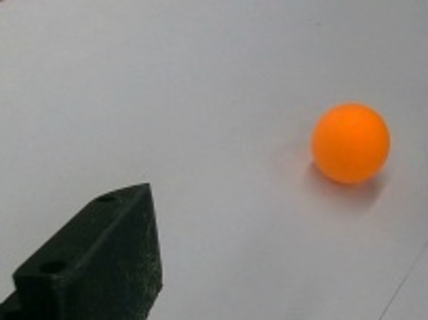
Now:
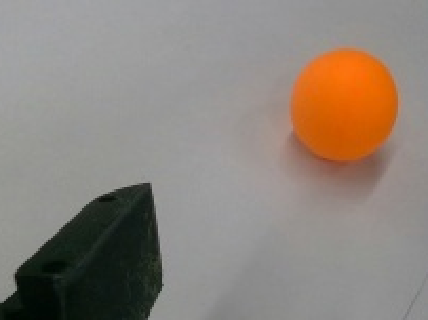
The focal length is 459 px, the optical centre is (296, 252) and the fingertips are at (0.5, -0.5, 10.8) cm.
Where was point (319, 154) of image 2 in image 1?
[331, 178]
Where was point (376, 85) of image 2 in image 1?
[374, 128]
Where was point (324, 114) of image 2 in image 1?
[336, 147]
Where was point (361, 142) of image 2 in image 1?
[363, 168]
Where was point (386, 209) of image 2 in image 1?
[382, 220]
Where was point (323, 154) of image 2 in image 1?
[334, 178]
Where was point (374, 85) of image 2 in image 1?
[373, 128]
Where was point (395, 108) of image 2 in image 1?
[387, 145]
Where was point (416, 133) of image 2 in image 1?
[406, 165]
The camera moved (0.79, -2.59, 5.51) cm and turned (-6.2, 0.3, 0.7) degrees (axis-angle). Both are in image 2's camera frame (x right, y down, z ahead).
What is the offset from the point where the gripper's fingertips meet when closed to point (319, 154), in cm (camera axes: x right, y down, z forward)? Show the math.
Same point in image 1: (331, 178)
Lens distortion: small
Without the rotation = (331, 178) rotated by (6.2, -0.3, -0.7) degrees = (328, 126)
Parallax in y = 126 - 154 = -28 px
Pixels from centre = 126 - 252 = -126 px
Depth = (focal length × move down - pixels from centre × move ahead) / parallax = (459 × (-2.59) - (-126) × 5.51) / (-28) = (-1188.81 - (-694.26)) / (-28) = -494.55 / (-28) = 17.7 cm
Right of the camera = (x - centre x) × depth / focal length = (319 - 296) × 17.7 / 459 = 0.9 cm
Down from the camera = (y - centre y) × depth / focal length = (154 - 252) × 17.7 / 459 = -3.8 cm
From the fingertips = (right, down, depth) - fingertips = (0.9, -3.8, 17.7) - (0.5, -0.5, 10.8) = (0.4, -3.3, 6.9) cm
Between the fingers? no
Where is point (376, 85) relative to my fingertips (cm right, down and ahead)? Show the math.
Same point in image 1: (374, 128)
Lens distortion: small
Without the rotation = (374, 128) rotated by (6.2, -0.3, -0.7) degrees = (372, 72)
Parallax in y = 72 - 85 = -13 px
Pixels from centre = 72 - 252 = -180 px
Depth = (focal length × move down - pixels from centre × move ahead) / parallax = (459 × (-2.59) - (-180) × 5.51) / (-13) = (-1188.81 - (-991.8)) / (-13) = -197.01 / (-13) = 15.2 cm
Right of the camera = (x - centre x) × depth / focal length = (376 - 296) × 15.2 / 459 = 2.6 cm
Down from the camera = (y - centre y) × depth / focal length = (85 - 252) × 15.2 / 459 = -5.5 cm
From the fingertips = (right, down, depth) - fingertips = (2.6, -5.5, 15.2) - (0.5, -0.5, 10.8) = (2.1, -5.0, 4.4) cm
Between the fingers? no
